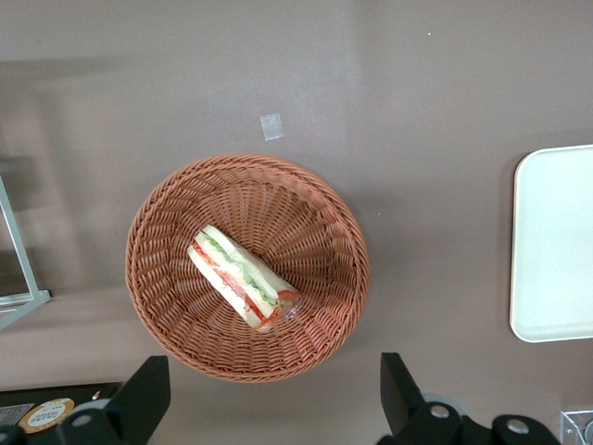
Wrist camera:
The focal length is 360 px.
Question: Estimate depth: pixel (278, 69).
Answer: 43.3 cm.

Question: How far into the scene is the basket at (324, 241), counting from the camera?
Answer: 46.7 cm.

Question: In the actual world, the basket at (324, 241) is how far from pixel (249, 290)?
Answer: 13.2 cm.

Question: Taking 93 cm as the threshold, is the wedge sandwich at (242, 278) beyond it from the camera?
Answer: No.

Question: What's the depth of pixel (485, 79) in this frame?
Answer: 43.1 cm.

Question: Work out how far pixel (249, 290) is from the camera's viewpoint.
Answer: 37.9 cm.

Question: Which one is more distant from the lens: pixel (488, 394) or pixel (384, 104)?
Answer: Pixel (488, 394).

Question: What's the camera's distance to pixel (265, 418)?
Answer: 54.9 cm.

